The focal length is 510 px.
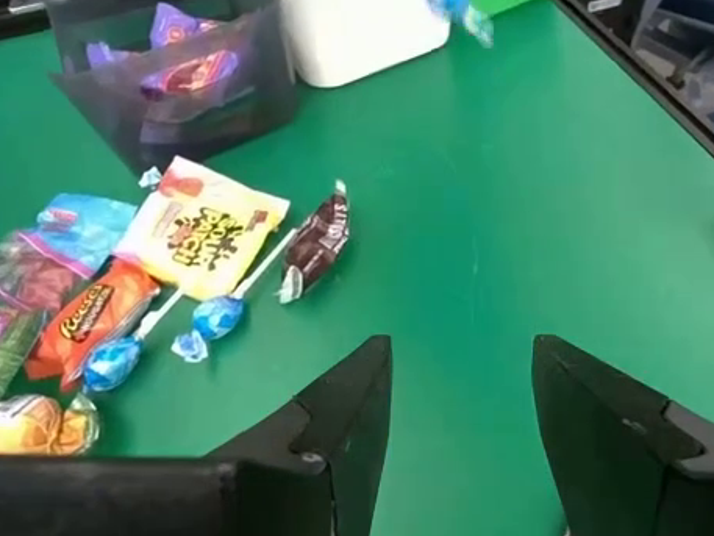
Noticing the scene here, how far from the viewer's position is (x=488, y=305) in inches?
9.99

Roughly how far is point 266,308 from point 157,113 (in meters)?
0.138

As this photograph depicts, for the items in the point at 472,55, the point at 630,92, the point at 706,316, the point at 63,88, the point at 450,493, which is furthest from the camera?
the point at 472,55

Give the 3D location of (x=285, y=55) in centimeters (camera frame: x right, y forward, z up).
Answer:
(-4.4, 32.0, 13.3)

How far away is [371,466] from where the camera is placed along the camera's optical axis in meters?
0.081

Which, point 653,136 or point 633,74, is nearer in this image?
point 653,136

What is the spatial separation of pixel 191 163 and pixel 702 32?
106.1cm

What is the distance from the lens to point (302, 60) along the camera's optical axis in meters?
0.359

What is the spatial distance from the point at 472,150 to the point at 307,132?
114 mm

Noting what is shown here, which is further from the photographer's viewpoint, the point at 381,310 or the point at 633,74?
the point at 633,74

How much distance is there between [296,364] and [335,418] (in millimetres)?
186

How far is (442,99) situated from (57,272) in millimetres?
265

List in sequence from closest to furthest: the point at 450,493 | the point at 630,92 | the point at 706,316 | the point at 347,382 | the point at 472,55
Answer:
the point at 347,382
the point at 450,493
the point at 706,316
the point at 630,92
the point at 472,55

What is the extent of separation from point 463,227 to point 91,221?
219mm

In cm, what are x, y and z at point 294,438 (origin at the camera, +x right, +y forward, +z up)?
(-0.8, 6.3, -2.1)

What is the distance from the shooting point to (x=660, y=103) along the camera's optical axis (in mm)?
322

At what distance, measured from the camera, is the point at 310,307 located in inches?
10.55

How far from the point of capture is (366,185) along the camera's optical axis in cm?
31.4

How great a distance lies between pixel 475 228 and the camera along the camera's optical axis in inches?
11.14

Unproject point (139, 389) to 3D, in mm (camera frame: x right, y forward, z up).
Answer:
(-105, 254, -60)

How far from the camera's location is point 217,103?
322 mm

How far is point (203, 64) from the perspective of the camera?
0.980 feet
